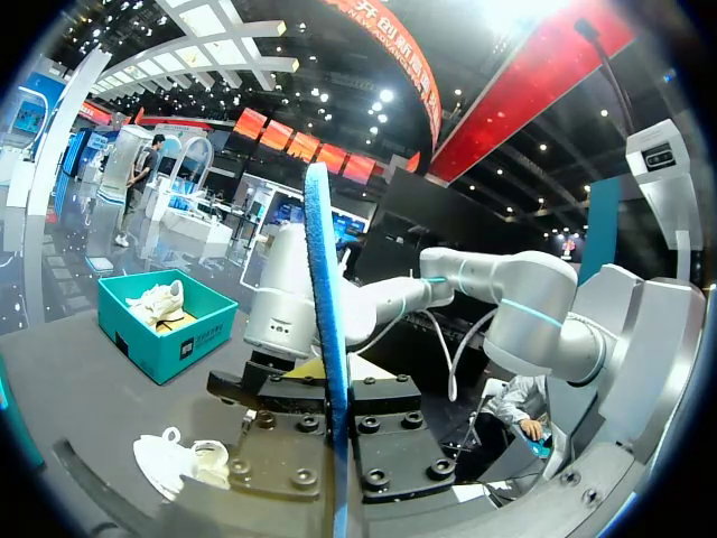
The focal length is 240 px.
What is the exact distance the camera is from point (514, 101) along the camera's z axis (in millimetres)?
2576

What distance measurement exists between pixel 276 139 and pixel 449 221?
6.169 m

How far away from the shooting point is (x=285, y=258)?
0.314 m

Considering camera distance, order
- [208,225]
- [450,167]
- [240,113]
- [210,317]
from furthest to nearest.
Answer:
[240,113], [450,167], [208,225], [210,317]

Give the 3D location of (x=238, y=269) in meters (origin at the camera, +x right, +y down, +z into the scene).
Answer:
(-2.196, 0.045, 4.369)

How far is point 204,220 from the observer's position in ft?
14.855

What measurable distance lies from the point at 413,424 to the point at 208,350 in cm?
70.3

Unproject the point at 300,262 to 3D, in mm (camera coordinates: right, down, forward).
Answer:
(-64, -6, 314)

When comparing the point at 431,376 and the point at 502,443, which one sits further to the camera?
the point at 431,376

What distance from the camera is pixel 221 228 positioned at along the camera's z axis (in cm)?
475.5

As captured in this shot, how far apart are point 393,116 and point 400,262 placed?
4527mm

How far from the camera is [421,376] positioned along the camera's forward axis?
2.373m

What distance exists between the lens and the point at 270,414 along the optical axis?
2.78 inches

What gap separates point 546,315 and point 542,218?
7.423 m

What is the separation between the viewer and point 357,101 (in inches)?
193.33

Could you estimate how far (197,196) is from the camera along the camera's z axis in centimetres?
460.2

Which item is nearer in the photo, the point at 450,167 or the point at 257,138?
the point at 450,167
